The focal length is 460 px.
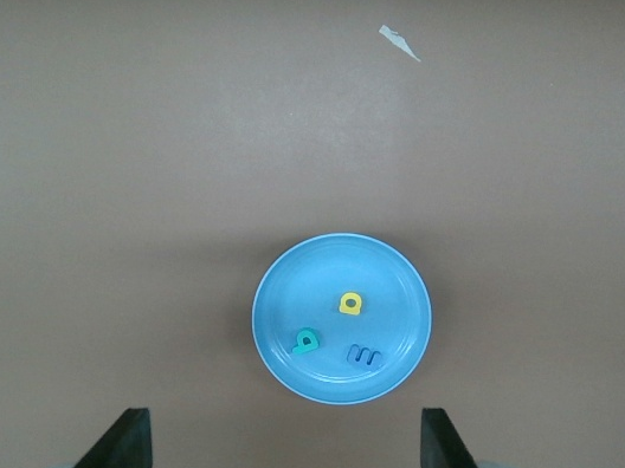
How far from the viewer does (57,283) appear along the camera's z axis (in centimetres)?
52.3

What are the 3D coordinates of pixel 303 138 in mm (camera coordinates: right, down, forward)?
(-10, -103, 502)

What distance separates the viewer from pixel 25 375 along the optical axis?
1.763 ft

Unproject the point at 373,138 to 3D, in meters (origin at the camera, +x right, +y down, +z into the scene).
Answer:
(0.066, -0.103, 0.501)

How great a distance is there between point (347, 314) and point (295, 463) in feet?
0.660

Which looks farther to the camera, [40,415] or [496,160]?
[40,415]

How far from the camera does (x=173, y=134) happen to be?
0.501 m

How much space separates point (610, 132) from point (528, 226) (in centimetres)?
13.3

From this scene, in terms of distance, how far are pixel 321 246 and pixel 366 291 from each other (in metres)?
0.073

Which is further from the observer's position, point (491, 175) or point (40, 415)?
point (40, 415)

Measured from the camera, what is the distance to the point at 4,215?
513 millimetres

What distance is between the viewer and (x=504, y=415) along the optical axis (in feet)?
1.782

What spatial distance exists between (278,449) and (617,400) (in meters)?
0.414

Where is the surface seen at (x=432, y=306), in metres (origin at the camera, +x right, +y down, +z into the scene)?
(0.139, 0.084, 0.526)

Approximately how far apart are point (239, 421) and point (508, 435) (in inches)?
12.86

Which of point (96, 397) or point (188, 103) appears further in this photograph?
point (96, 397)

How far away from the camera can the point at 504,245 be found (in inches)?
20.34

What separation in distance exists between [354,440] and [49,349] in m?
0.378

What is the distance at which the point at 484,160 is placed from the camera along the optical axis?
50.4 cm

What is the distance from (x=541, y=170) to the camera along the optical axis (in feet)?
1.658

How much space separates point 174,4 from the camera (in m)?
0.484
